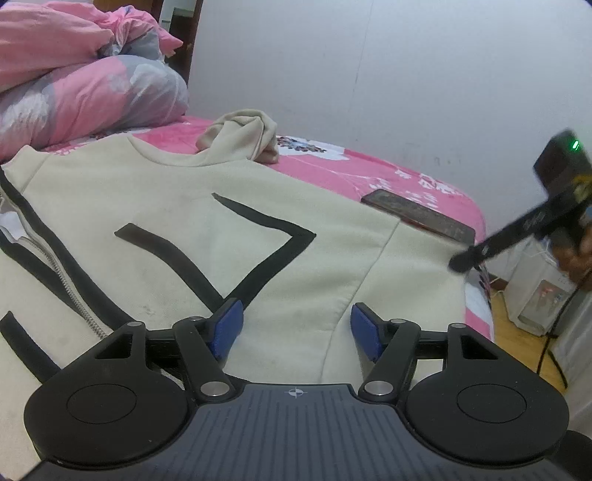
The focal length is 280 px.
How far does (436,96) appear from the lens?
40.96 inches

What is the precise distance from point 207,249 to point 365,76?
4.372 feet

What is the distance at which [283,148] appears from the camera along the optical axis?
1.808ft

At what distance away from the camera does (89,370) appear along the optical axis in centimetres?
5.5

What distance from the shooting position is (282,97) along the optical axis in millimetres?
1395

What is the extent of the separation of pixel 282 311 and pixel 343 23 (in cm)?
149.5

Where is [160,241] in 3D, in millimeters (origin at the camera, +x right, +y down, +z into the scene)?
(-94, -1, 172)

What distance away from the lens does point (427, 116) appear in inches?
43.41

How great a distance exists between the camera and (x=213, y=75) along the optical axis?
1.55 m

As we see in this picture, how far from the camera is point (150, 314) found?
0.419 feet

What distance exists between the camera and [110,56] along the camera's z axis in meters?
0.48

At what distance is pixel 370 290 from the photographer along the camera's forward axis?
0.17 m

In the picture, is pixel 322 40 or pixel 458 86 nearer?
pixel 458 86

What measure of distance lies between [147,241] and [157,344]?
0.11 m

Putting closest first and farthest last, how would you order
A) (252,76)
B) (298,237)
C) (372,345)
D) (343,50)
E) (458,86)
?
(372,345)
(298,237)
(458,86)
(343,50)
(252,76)

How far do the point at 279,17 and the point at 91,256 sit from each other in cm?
166.0

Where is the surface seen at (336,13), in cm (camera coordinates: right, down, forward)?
(20.1, -118.8, 105.4)

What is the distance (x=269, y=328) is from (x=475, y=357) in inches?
3.89

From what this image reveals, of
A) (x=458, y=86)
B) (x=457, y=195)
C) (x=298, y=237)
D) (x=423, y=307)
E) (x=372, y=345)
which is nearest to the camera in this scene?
(x=372, y=345)

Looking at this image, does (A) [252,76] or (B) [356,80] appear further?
(A) [252,76]

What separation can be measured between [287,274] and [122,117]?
606 millimetres

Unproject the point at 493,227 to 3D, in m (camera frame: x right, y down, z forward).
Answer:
(0.989, -0.078, 1.141)

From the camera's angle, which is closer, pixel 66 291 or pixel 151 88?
pixel 66 291
